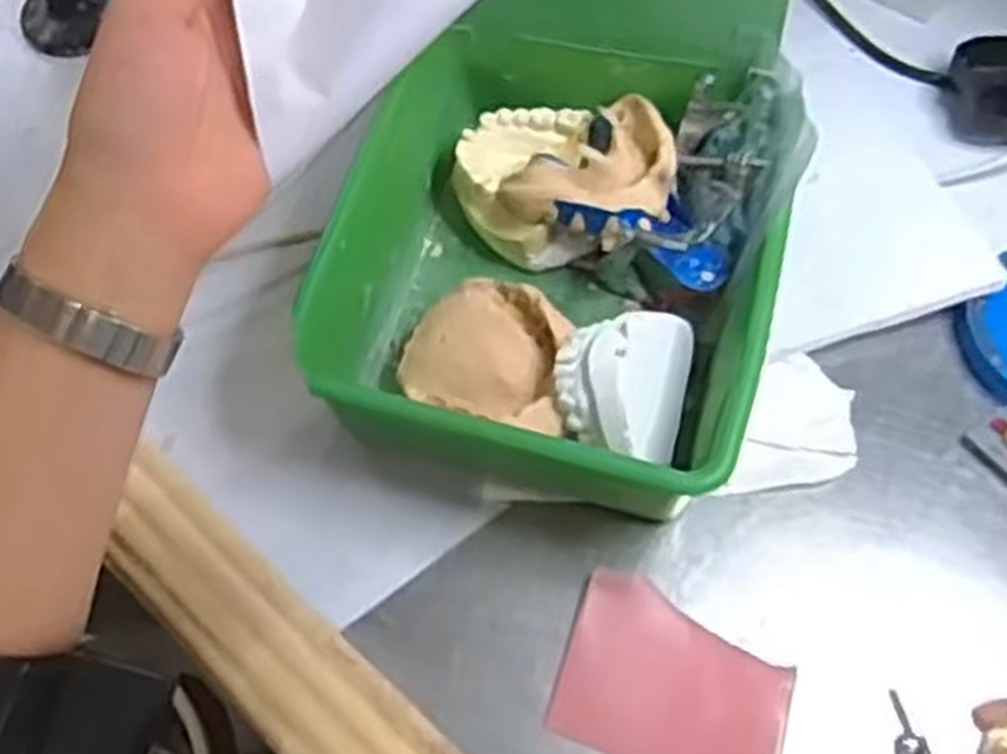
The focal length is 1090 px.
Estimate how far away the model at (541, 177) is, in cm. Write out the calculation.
Edge pixels: (451, 182), (676, 182)
True span ~ 9.5 cm
Span in pixels = 676 - 451 = 225 px
Distance = focal length * true span / span in pixels = 1090 * 9.5 / 225 = 46.0 cm
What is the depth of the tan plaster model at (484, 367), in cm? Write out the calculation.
Edge pixels: (396, 377), (561, 419)
True span ~ 6.8 cm
Span in pixels = sqrt((561 - 396)**2 + (419 - 377)**2) = 170 px
Distance = focal length * true span / span in pixels = 1090 * 6.8 / 170 = 43.6 cm
